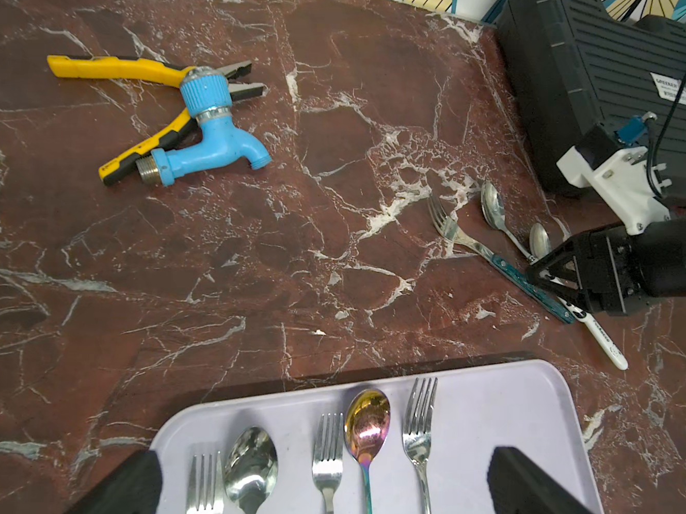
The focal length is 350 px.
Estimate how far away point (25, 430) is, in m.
0.222
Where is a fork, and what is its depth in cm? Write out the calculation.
Location: (447, 227)
Edges: (428, 207), (554, 316)
Apparent size = √((554 - 428)² + (316 - 207)²) = 167 px
Actual size ≈ 18.3 cm
Depth = focal length × actual size / apparent size = 350 × 18.3 / 167 = 38.4 cm
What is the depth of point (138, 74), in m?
0.310
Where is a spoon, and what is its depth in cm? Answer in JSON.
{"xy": [251, 466], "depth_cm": 23.3}
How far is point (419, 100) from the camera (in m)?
0.425
